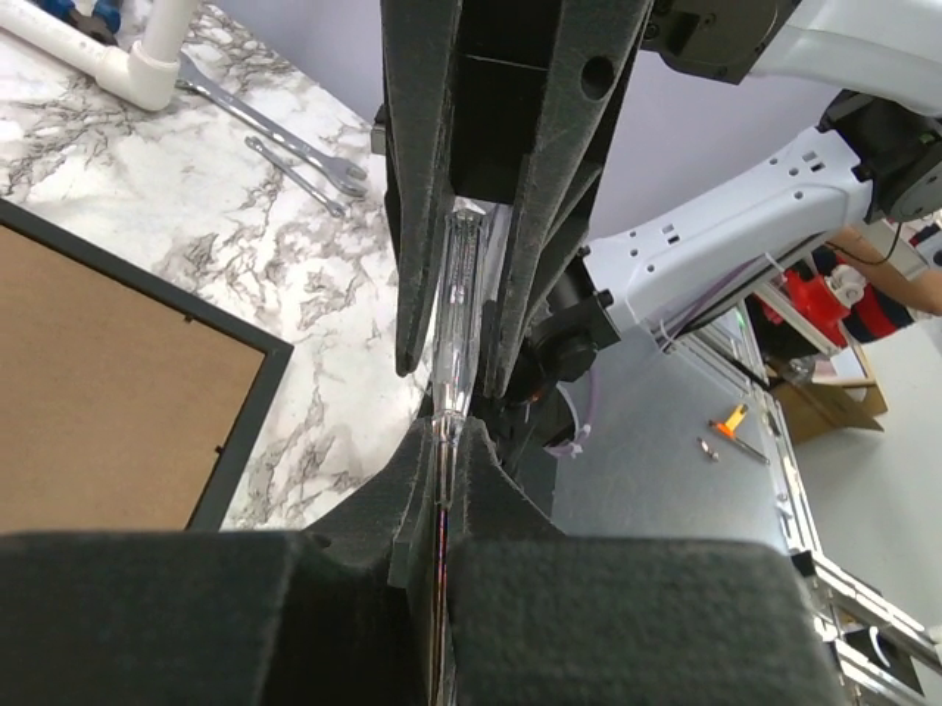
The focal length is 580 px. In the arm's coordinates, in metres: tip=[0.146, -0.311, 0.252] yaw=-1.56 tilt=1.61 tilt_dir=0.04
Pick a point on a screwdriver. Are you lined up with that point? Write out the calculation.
Screwdriver: at (457, 344)
Where the gripper would land if it went straight down: (207, 650)
Offset right in the image ≈ -0.009 m, ignoring height (the point only appears right of the landing spot because of the viewpoint)
Offset up in the image ≈ 0.013 m
Image right, in the arm's axes = (cos(yaw), sin(yaw)) = (cos(-1.56), sin(-1.56)) = (0.011, -1.000)
Image up, in the arm's axes = (-sin(yaw), cos(yaw)) = (1.000, 0.011)
Move = offset right * image right + offset up * image up = -0.009 * (0.011, -1.000) + 0.013 * (1.000, 0.011) = (0.013, 0.009) m
Goal = tip + move = (0.146, -0.311) + (0.013, 0.009) = (0.159, -0.302) m
Length of the move = sqrt(0.013^2 + 0.009^2) = 0.016 m
Lined up (within 0.02 m)? 0.016 < 0.02, so yes
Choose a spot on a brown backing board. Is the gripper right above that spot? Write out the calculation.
Brown backing board: at (122, 393)
Where the gripper would land if it went straight down: (207, 650)
Offset right in the image ≈ -0.088 m
Offset up in the image ≈ 0.124 m
Image right, in the arm's axes = (cos(yaw), sin(yaw)) = (cos(-1.56), sin(-1.56)) = (0.011, -1.000)
Image up, in the arm's axes = (-sin(yaw), cos(yaw)) = (1.000, 0.011)
Move = offset right * image right + offset up * image up = -0.088 * (0.011, -1.000) + 0.124 * (1.000, 0.011) = (0.123, 0.089) m
Goal = tip + move = (0.146, -0.311) + (0.123, 0.089) = (0.269, -0.222) m
Length of the move = sqrt(0.123^2 + 0.089^2) = 0.152 m
Lined up (within 0.02 m)? 0.152 >= 0.02, so no
